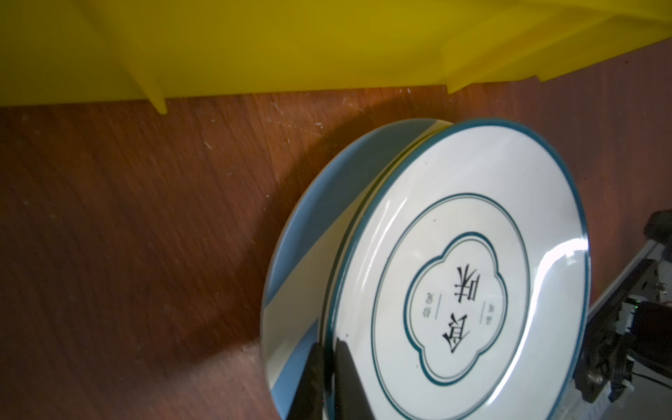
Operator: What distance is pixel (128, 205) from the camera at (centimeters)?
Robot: 9.7
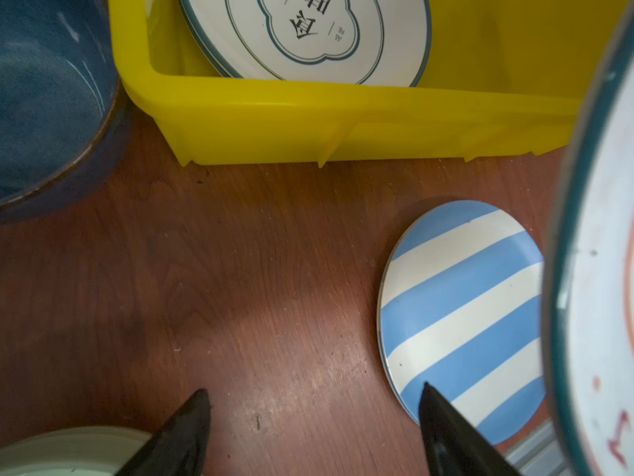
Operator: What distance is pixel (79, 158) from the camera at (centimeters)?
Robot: 12.1
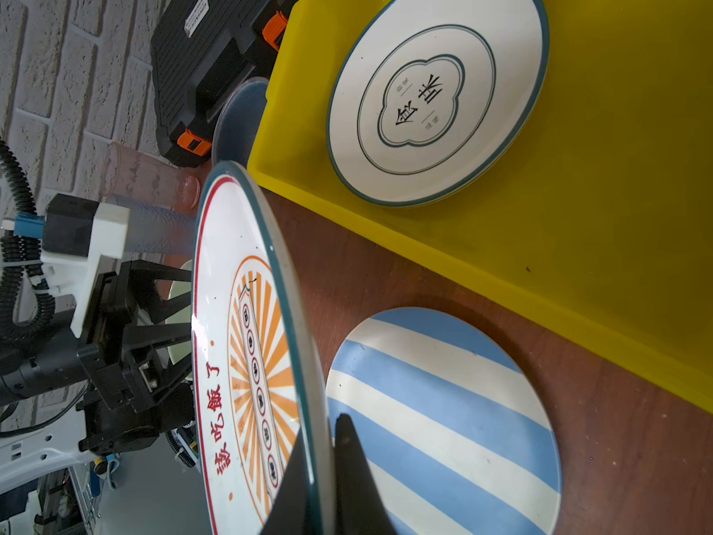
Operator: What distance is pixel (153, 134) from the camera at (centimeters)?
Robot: 60.5
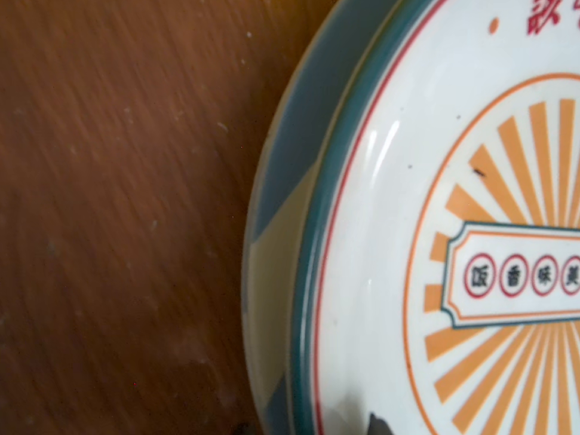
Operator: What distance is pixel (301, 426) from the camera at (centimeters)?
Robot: 8.4
